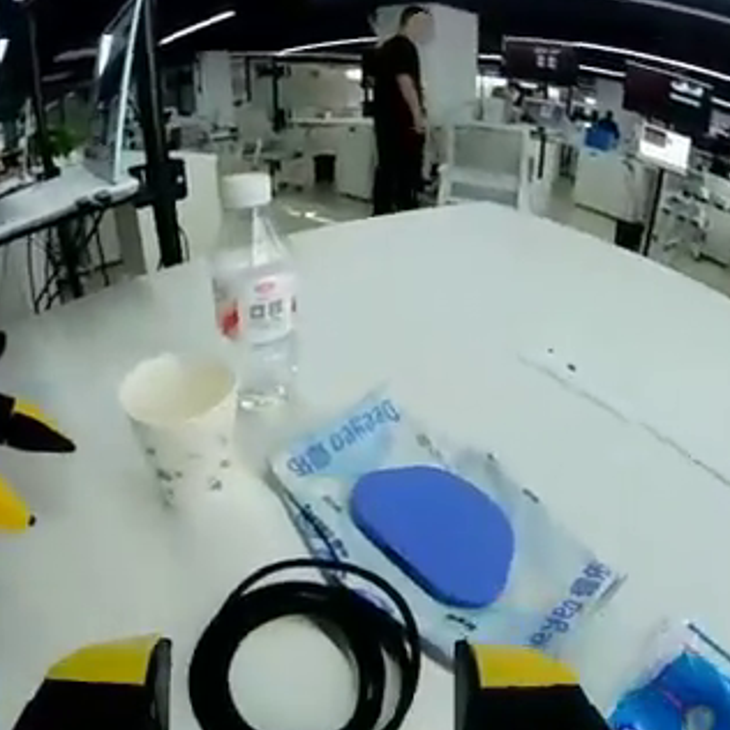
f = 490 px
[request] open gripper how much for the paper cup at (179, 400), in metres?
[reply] I'd estimate 0.058 m.
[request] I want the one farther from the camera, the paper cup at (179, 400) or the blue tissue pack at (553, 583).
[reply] I'd go with the paper cup.
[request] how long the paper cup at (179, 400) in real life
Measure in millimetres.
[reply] It comes to about 91 mm.
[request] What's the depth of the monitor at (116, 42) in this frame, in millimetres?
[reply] The monitor at (116, 42) sits about 424 mm away.
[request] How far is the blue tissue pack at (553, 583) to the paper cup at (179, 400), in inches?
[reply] Roughly 9.7 in.
